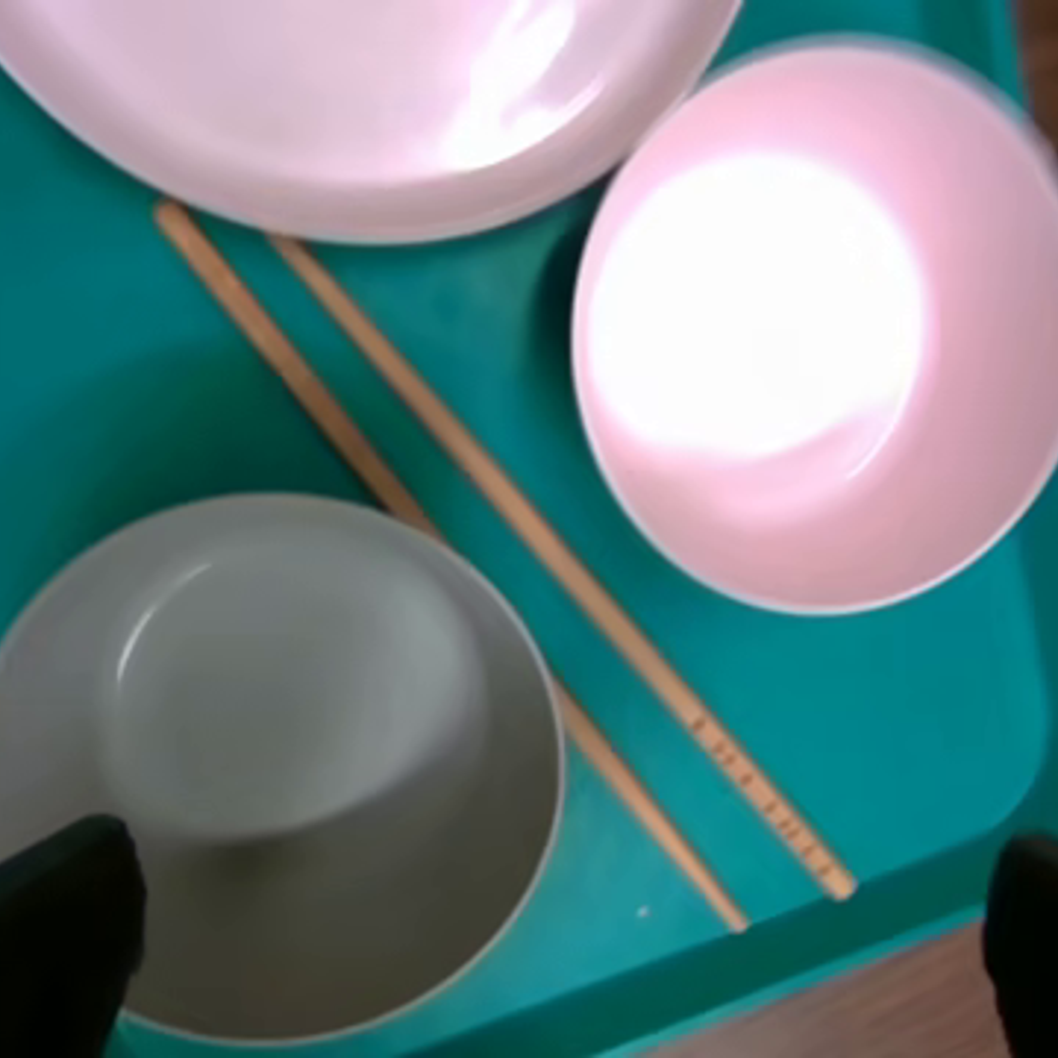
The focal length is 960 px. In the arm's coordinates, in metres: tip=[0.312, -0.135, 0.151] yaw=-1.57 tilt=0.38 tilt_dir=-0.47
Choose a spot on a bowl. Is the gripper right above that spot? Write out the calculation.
Bowl: at (265, 689)
Going straight down, the gripper lands at: (463, 613)
Gap right in the picture: about -0.047 m
Gap up in the picture: about -0.023 m
Picture right, in the arm's axes = (cos(yaw), sin(yaw)) = (cos(-1.57), sin(-1.57)) = (0.001, -1.000)
Picture up, in the arm's axes = (-sin(yaw), cos(yaw)) = (1.000, 0.001)
Move = gap right * picture right + gap up * picture up = -0.047 * (0.001, -1.000) + (-0.023) * (1.000, 0.001) = (-0.023, 0.047) m
Target = tip + move = (0.312, -0.135) + (-0.023, 0.047) = (0.289, -0.088) m
Length of the move = sqrt((-0.023)^2 + 0.047^2) = 0.052 m
Lined up (within 0.02 m)? 0.052 >= 0.02, so no
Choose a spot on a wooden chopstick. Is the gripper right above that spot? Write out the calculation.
Wooden chopstick: at (189, 239)
Going straight down, the gripper lands at: (463, 613)
Gap right in the picture: about -0.062 m
Gap up in the picture: about 0.085 m
Picture right, in the arm's axes = (cos(yaw), sin(yaw)) = (cos(-1.57), sin(-1.57)) = (0.001, -1.000)
Picture up, in the arm's axes = (-sin(yaw), cos(yaw)) = (1.000, 0.001)
Move = gap right * picture right + gap up * picture up = -0.062 * (0.001, -1.000) + 0.085 * (1.000, 0.001) = (0.085, 0.062) m
Target = tip + move = (0.312, -0.135) + (0.085, 0.062) = (0.397, -0.073) m
Length of the move = sqrt(0.085^2 + 0.062^2) = 0.105 m
Lined up (within 0.02 m)? 0.105 >= 0.02, so no
